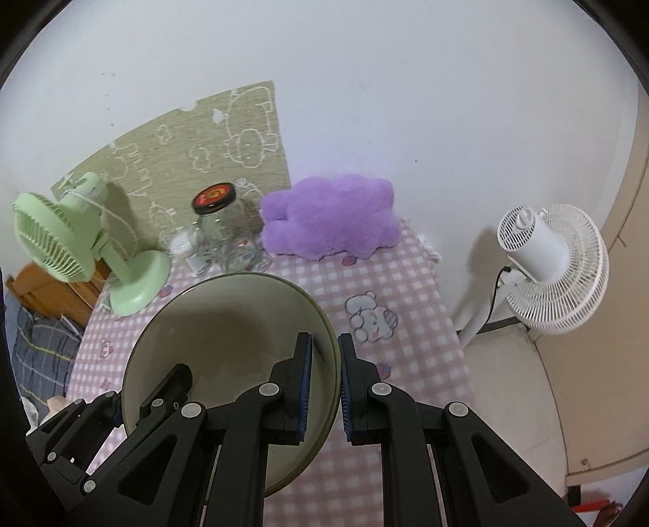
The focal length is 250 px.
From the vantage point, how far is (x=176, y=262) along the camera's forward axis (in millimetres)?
457

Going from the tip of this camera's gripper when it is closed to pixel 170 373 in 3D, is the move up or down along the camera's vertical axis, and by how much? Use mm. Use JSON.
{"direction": "down", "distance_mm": 22}

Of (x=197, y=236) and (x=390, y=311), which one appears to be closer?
(x=390, y=311)

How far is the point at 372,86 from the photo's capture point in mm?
290

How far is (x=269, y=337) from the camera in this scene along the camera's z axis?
5.59 inches

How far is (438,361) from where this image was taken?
0.275m

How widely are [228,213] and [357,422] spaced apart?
1.087ft

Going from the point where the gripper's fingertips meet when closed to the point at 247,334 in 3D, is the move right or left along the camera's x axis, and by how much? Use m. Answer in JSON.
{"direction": "left", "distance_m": 0.047}

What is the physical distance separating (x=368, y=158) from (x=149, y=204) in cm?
43.2

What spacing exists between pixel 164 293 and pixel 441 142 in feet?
1.892

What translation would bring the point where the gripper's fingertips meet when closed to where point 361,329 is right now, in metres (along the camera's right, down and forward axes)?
(0.050, 0.031, 0.191)

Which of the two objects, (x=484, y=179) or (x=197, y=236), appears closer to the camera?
(x=197, y=236)

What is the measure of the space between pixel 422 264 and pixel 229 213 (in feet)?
1.005

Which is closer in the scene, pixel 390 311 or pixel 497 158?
pixel 390 311

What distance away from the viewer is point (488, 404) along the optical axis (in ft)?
2.572

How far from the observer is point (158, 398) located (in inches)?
4.04

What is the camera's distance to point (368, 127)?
1.126ft

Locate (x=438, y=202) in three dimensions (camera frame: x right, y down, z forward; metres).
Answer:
(0.237, -0.154, 0.455)

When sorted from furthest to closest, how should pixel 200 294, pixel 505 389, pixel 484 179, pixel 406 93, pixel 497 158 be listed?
pixel 505 389
pixel 484 179
pixel 497 158
pixel 406 93
pixel 200 294

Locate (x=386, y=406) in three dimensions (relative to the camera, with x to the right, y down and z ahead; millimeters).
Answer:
(20, 41, 70)

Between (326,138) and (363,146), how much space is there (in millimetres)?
63

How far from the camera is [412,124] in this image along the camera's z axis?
33.7cm

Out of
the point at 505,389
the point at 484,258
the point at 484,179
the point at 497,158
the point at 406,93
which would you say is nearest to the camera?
the point at 406,93

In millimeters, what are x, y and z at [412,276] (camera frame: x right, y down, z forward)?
(138, -2, 367)

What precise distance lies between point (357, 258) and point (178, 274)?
34.1cm

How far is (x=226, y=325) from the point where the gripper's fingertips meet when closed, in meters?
0.065

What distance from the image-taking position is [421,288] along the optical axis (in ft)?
1.148
